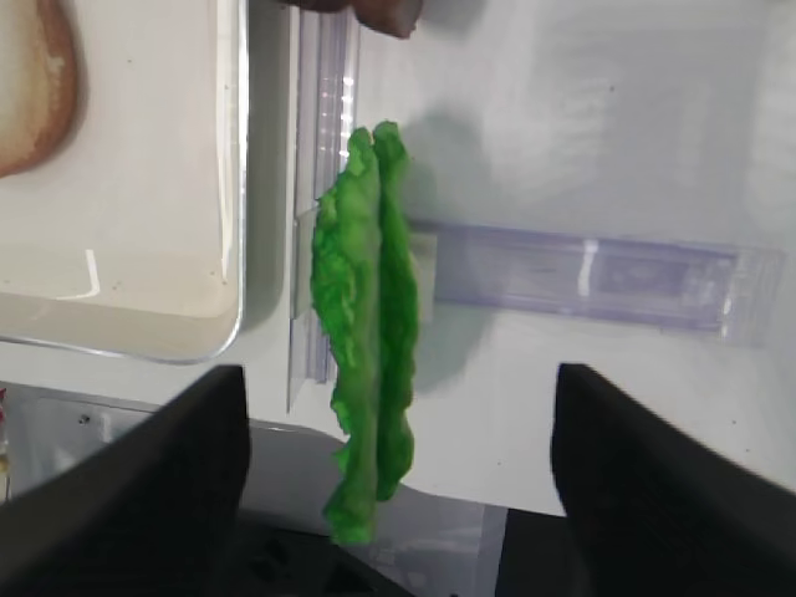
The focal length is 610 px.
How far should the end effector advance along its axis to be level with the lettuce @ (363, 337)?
Roughly 1.7 cm.
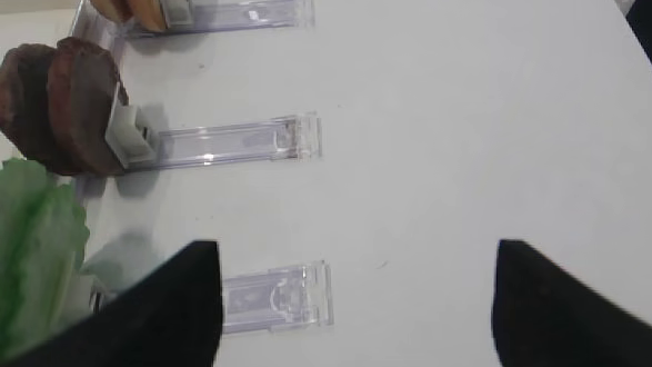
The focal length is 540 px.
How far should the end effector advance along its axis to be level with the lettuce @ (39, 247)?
Roughly 12.2 cm.
